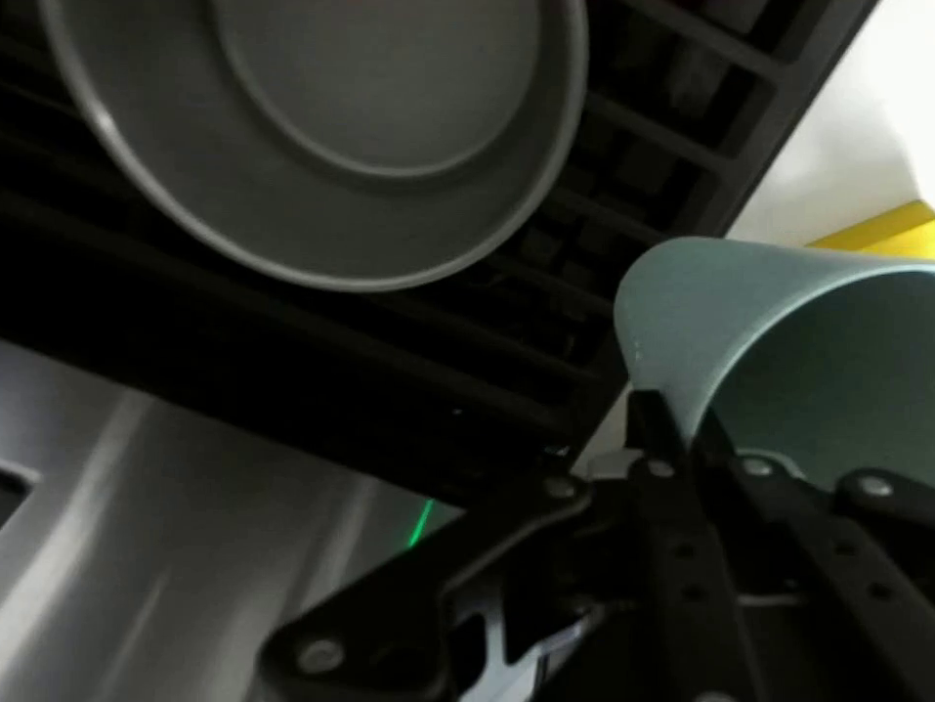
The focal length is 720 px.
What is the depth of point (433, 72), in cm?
35.6
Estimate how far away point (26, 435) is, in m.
0.340
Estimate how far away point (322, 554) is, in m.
0.387
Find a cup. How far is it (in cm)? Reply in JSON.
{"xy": [896, 380], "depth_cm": 19.8}
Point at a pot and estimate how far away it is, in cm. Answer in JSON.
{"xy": [378, 86], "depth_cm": 36.1}
